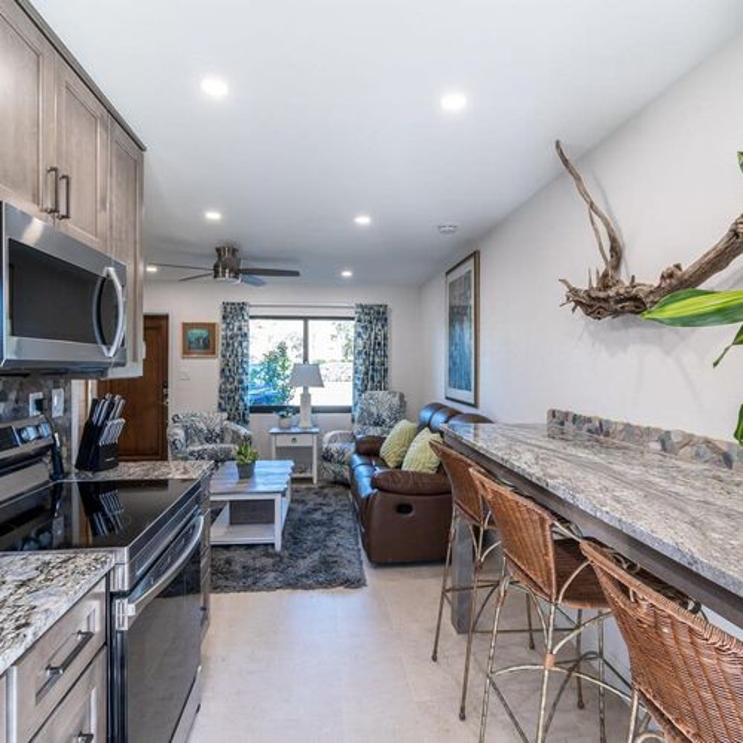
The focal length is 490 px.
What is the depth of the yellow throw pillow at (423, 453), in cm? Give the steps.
Opposite edges: (425, 427), (425, 474)
Actual size ≈ 34.3 cm
Apparent size = 474 - 427 = 47 px
Distance from the camera = focal length × actual size / apparent size = 490 × 34.3 / 47 = 357.6 cm
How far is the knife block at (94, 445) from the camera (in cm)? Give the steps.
Opposite edges: (89, 421), (89, 472)
Actual size ≈ 21.7 cm
Apparent size = 472 - 421 = 51 px
Distance from the camera = focal length × actual size / apparent size = 490 × 21.7 / 51 = 208.5 cm
